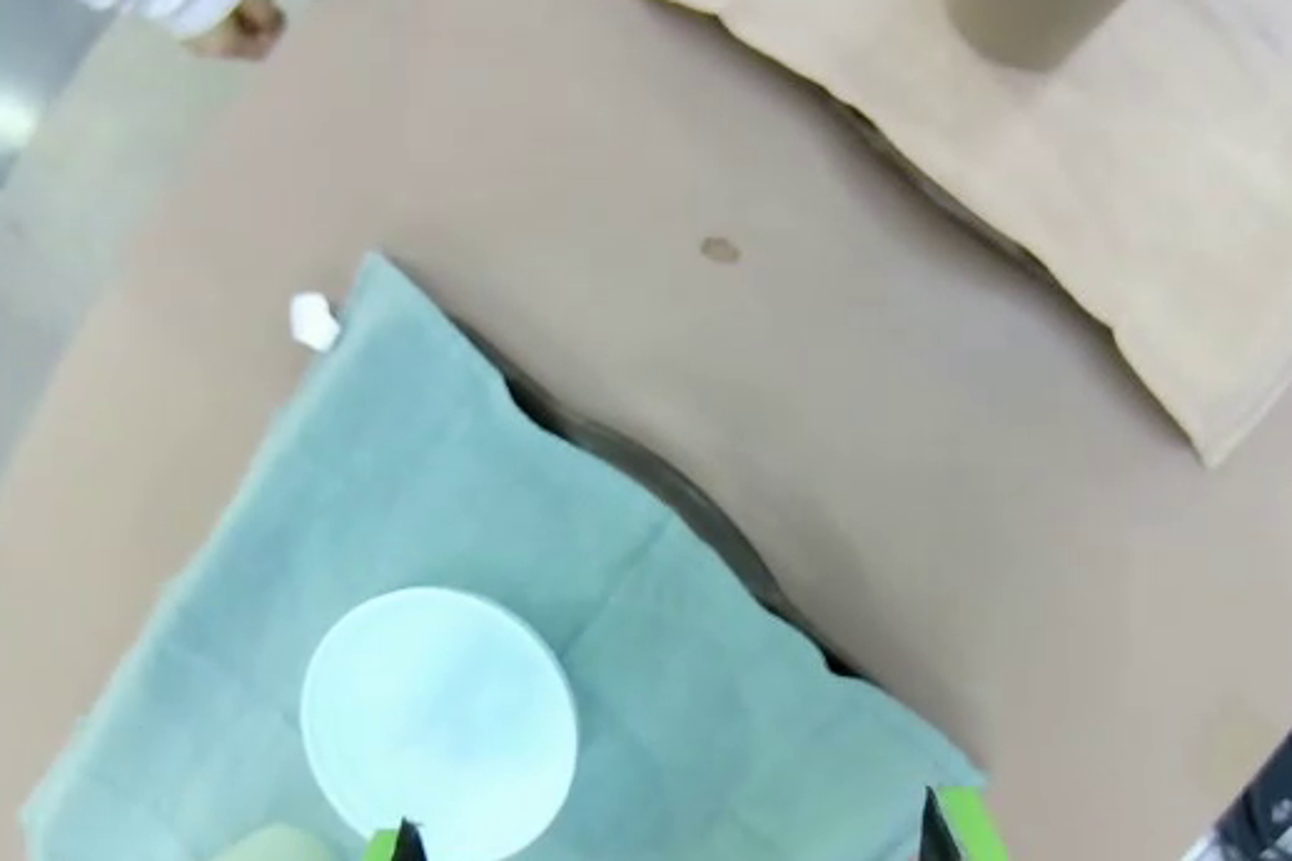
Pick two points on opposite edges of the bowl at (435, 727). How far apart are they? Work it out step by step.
True size ≈ 11.5 cm
Edges: (308, 664), (569, 782)
Apparent size = √((569 − 308)² + (782 − 664)²) = 286 px
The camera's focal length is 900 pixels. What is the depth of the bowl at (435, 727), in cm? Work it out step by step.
Depth = focal length × true size / apparent size = 900 × 11.5 / 286 = 36.2 cm
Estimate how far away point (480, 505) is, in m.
0.375
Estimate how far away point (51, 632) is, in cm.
41.8
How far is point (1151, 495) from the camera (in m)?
0.349
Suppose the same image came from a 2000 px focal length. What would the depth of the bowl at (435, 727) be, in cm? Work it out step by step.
Depth = focal length × true size / apparent size = 2000 × 11.5 / 286 = 80.4 cm
